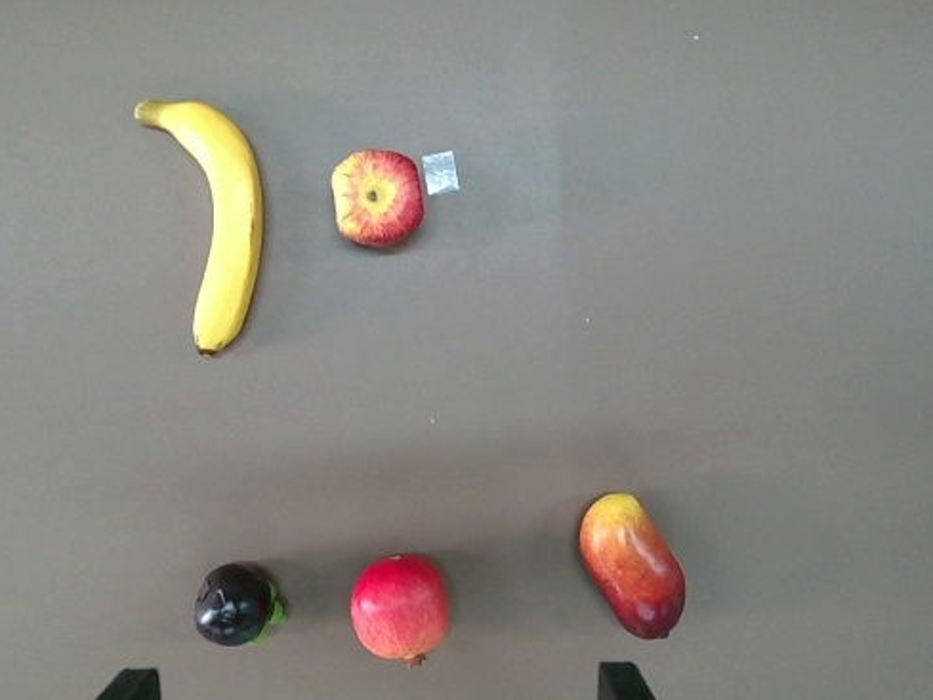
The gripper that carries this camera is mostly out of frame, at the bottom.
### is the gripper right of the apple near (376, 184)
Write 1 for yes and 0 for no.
1

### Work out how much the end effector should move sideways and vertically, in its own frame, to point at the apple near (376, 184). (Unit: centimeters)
Move 2.8 centimeters to the left and 18.2 centimeters up.

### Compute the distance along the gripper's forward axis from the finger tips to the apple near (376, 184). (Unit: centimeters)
36.3 centimeters along the approach axis.

